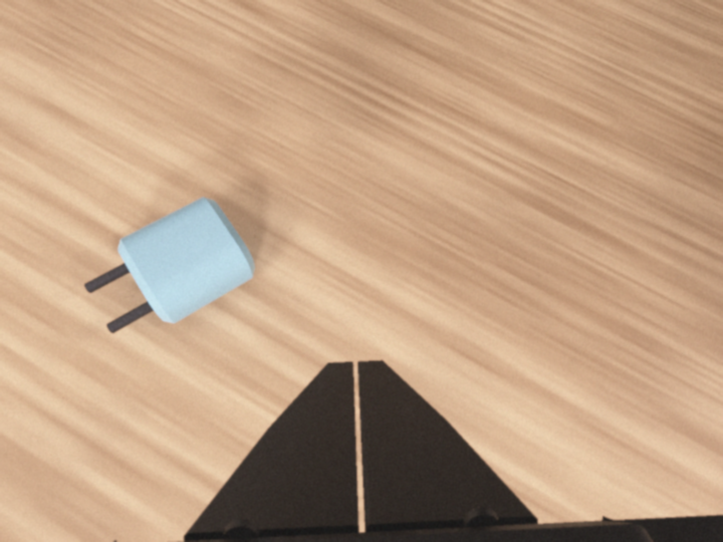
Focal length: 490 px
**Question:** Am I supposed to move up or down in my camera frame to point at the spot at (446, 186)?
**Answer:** Up.

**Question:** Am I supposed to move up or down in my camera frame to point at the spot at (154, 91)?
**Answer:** Up.

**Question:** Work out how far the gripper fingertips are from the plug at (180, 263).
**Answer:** 8.8 cm.

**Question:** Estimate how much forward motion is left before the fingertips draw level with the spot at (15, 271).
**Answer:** 8.0 cm.

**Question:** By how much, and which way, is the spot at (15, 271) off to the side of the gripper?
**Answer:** 13.6 cm to the left.

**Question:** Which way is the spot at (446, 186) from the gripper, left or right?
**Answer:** Right.

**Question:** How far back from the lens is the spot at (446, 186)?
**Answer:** 23.6 cm.

